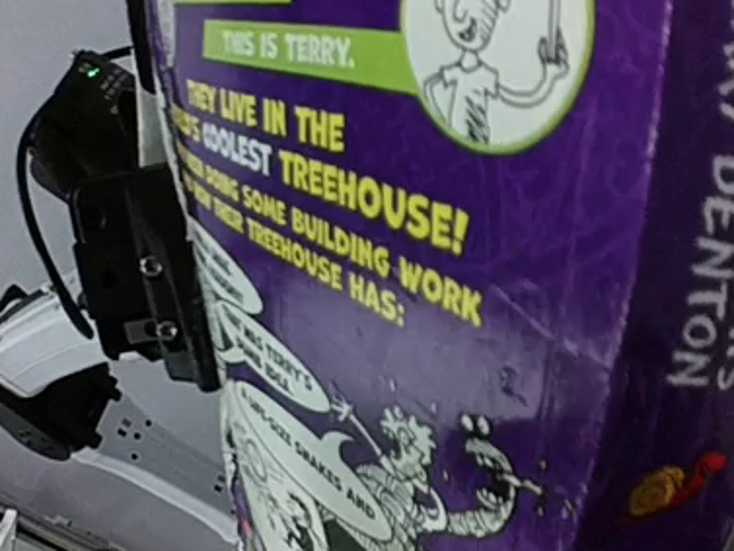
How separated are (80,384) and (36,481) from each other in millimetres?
391

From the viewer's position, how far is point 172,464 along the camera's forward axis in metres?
0.555

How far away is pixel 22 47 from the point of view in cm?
66.6

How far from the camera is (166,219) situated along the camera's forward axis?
0.649 feet

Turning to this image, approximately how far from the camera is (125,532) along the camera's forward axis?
82.3 centimetres

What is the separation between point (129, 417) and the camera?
53.6cm

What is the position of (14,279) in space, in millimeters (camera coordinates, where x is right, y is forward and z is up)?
(-416, 720, -7)

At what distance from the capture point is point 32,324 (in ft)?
1.341

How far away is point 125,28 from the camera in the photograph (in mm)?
695

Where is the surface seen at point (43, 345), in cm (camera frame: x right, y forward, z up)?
(-21.5, 41.1, -4.8)

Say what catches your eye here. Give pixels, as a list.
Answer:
- back cover (466, 271)

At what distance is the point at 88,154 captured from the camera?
0.877 feet
